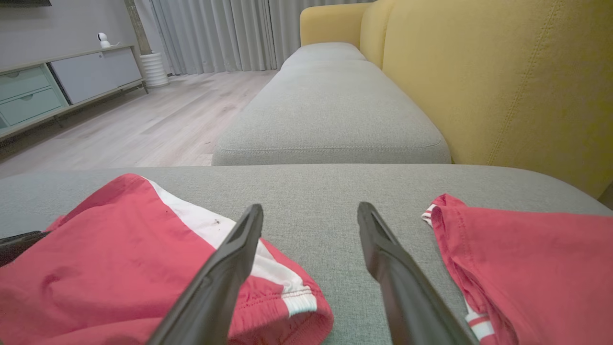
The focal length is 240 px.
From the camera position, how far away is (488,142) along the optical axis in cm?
46.0

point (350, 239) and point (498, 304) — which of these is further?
point (350, 239)

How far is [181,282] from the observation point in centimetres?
17.3

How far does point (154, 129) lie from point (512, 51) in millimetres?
1905

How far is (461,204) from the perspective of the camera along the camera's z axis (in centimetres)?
22.9

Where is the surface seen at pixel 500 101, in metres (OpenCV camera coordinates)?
(0.354, -0.165, 0.419)

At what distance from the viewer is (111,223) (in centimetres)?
23.8

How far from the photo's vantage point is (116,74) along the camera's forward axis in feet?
7.172

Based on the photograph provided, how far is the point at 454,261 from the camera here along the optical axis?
18.9 centimetres

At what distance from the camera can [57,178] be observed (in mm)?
393

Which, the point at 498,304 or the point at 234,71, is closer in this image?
the point at 498,304

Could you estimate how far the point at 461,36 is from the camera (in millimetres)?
523

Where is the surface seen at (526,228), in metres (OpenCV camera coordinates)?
(0.186, 0.031, 0.194)

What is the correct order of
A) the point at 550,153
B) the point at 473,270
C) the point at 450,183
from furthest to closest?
the point at 550,153
the point at 450,183
the point at 473,270

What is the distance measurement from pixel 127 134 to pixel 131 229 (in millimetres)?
1780

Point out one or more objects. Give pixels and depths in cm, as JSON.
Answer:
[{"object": "yellow backrest", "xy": [503, 71], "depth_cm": 40.4}]

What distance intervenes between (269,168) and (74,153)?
1.753 m

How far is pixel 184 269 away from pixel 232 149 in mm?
388
